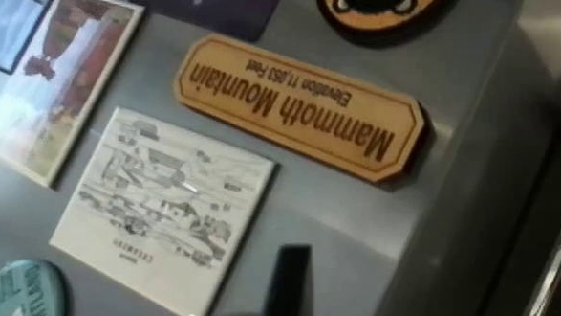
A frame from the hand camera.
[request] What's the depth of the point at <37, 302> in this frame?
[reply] 29.1 centimeters
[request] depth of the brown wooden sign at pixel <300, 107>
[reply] 25.3 centimeters
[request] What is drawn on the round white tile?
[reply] The white tile is square rather than round, and it has a line drawing of buildings and scenery.
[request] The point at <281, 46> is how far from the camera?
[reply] 28.1 centimeters
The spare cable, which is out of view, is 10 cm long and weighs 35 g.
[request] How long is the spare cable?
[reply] The spare cable is 10 cm long.
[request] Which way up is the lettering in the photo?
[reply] The lettering appears upside down.
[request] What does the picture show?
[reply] It shows a grey metallic surface with several flat decorative items on it, including a wooden Mammoth Mountain sign and a white square with a line drawing.
